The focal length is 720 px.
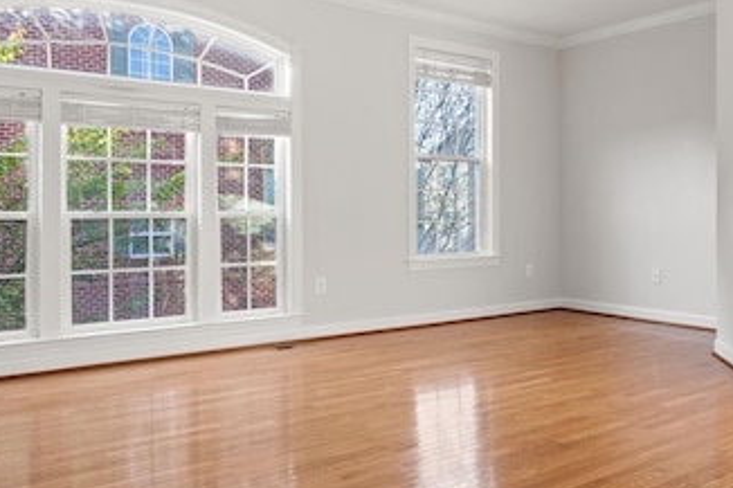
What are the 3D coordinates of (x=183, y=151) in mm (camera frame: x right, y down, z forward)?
(-1243, -634, 5012)

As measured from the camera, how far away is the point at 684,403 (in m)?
3.52

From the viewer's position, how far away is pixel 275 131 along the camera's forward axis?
5289 mm

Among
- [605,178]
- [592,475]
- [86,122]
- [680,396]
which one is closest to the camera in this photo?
[592,475]

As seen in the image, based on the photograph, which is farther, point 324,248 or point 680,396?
point 324,248

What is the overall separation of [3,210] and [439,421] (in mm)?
2897

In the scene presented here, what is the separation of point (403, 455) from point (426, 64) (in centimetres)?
405

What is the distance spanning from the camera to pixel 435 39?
612cm

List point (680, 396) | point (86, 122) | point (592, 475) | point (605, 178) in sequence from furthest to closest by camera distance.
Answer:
1. point (605, 178)
2. point (86, 122)
3. point (680, 396)
4. point (592, 475)

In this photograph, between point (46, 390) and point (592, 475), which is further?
point (46, 390)

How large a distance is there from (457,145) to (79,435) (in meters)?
4.23

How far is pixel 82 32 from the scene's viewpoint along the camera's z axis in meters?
4.64

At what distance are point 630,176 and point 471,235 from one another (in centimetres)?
153

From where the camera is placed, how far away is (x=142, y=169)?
4.86m

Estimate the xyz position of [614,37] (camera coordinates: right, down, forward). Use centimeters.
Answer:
(229, -190, 641)

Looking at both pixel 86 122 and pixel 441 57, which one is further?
pixel 441 57

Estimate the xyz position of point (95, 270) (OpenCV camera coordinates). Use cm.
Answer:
(-171, 17, 470)

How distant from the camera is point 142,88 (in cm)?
476

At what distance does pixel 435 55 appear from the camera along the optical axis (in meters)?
6.16

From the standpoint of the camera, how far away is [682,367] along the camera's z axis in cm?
431

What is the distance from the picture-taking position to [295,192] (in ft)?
17.6

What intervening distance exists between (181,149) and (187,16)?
889 millimetres

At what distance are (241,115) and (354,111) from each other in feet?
3.12
